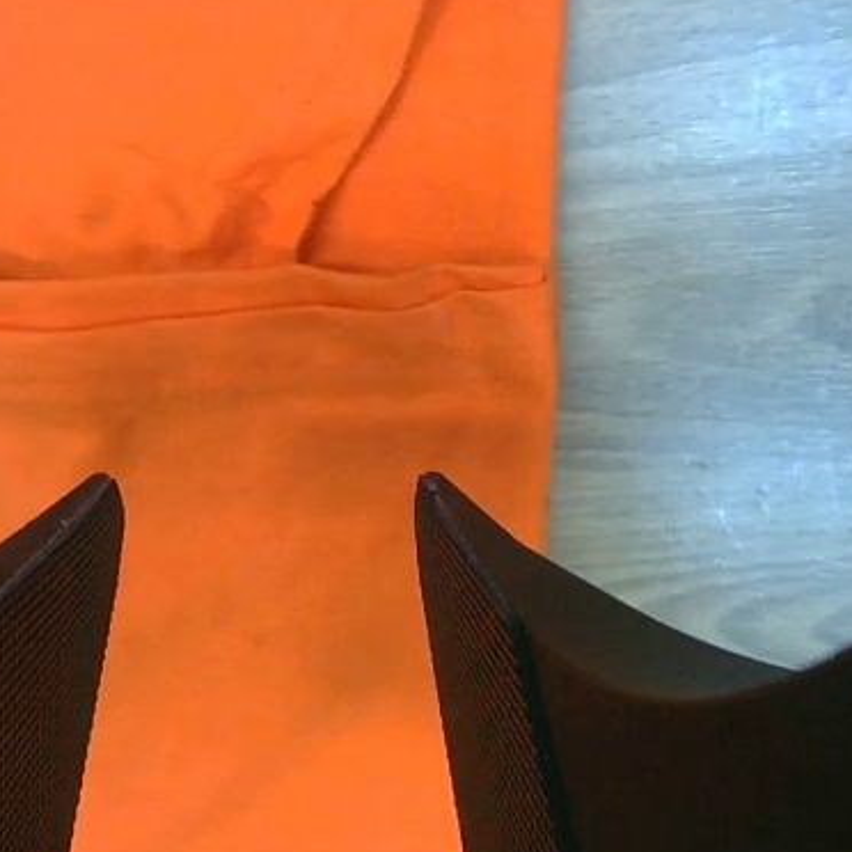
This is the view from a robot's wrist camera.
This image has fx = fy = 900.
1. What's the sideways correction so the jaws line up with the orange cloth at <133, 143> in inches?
Left 1.2 inches.
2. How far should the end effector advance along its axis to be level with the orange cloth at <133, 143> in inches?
3.7 inches.
